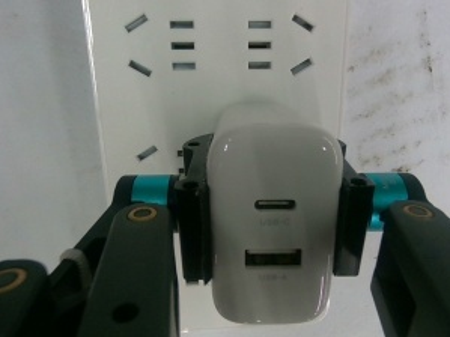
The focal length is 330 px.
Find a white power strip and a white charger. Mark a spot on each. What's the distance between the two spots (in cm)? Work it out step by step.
White power strip: pixel (191, 56), depth ≈ 10.7 cm
White charger: pixel (276, 155), depth ≈ 8.0 cm
Gap across the image ≈ 4.2 cm
Depth gap = 10.7 - 8.0 = 2.7 cm
Straight-line distance = √(gap across the image² + depth gap²) = √(4.2² + 2.7²) = 5.0 cm
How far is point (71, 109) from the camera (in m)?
0.137
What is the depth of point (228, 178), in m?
0.081
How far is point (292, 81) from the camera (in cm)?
11.2
